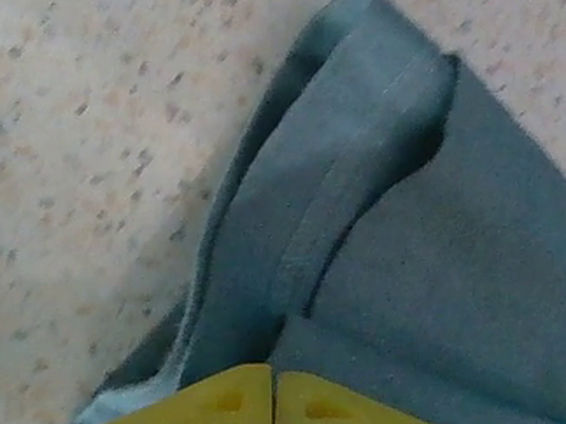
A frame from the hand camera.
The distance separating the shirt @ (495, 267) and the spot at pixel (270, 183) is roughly 3 inches.
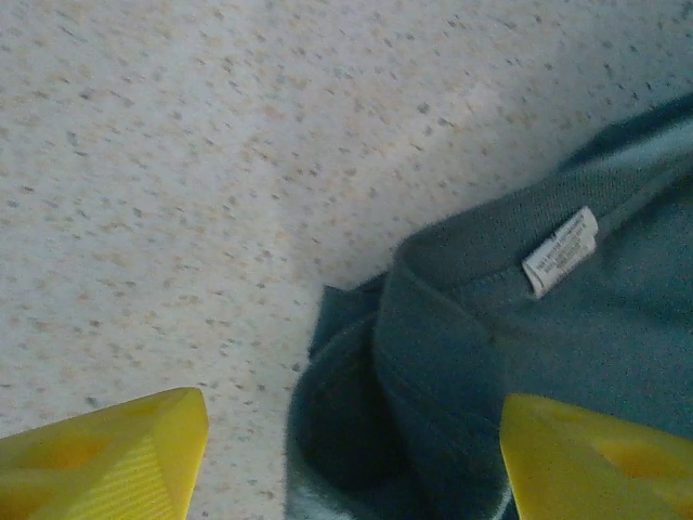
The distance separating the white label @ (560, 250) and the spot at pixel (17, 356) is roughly 8 inches.
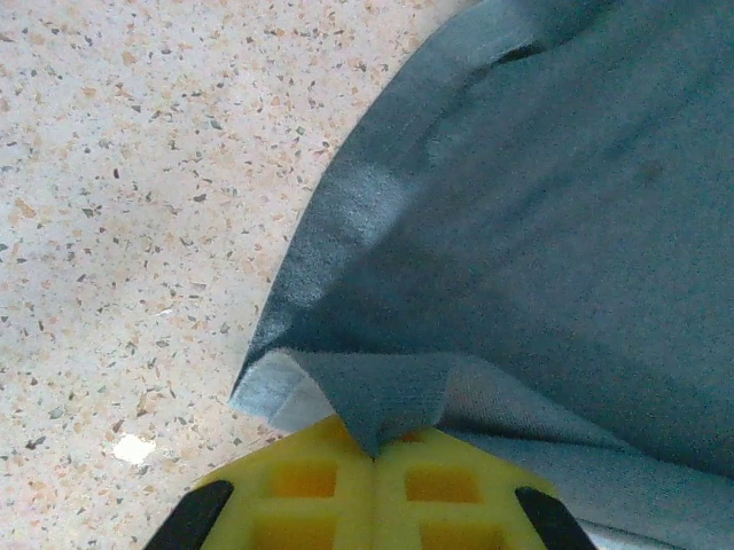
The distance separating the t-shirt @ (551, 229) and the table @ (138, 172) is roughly 6 inches.
